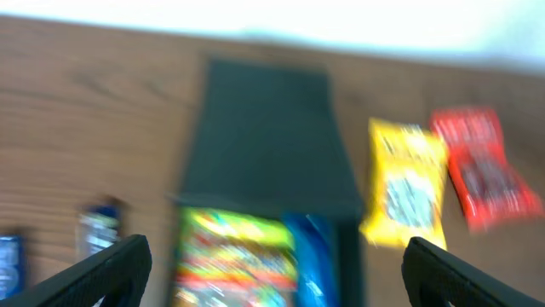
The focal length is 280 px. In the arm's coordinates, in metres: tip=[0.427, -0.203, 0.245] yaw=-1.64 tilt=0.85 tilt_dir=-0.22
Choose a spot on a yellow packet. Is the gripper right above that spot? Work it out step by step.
Yellow packet: pixel (410, 153)
Going straight down, the gripper lands at: (237, 260)
Offset right in the picture ≈ 0.235 m
Offset up in the picture ≈ 0.147 m
Picture right, in the arm's axes = (cos(yaw), sin(yaw)) = (cos(-1.64), sin(-1.64)) = (-0.069, -0.998)
Picture up, in the arm's axes = (-sin(yaw), cos(yaw)) = (0.998, -0.069)
Move = offset right × picture right + offset up × picture up = 0.235 × (-0.069, -0.998) + 0.147 × (0.998, -0.069) = (0.130, -0.245) m
New position = tip + move = (0.427, -0.203) + (0.130, -0.245) = (0.557, -0.448) m
Distance to move = √(0.130² + (-0.245)²) = 0.277 m
Lined up (within 0.02 m)? 0.277 ≥ 0.02, so no
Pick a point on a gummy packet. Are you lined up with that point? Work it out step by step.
Gummy packet: pixel (496, 196)
Going straight down, the gripper lands at: (237, 260)
Offset right in the picture ≈ 0.353 m
Offset up in the picture ≈ 0.088 m
Picture right, in the arm's axes = (cos(yaw), sin(yaw)) = (cos(-1.64), sin(-1.64)) = (-0.069, -0.998)
Picture up, in the arm's axes = (-sin(yaw), cos(yaw)) = (0.998, -0.069)
Move = offset right × picture right + offset up × picture up = 0.353 × (-0.069, -0.998) + 0.088 × (0.998, -0.069) = (0.063, -0.358) m
New position = tip + move = (0.427, -0.203) + (0.063, -0.358) = (0.490, -0.561) m
Distance to move = √(0.063² + (-0.358)²) = 0.364 m
Lined up (within 0.02 m)? 0.364 ≥ 0.02, so no
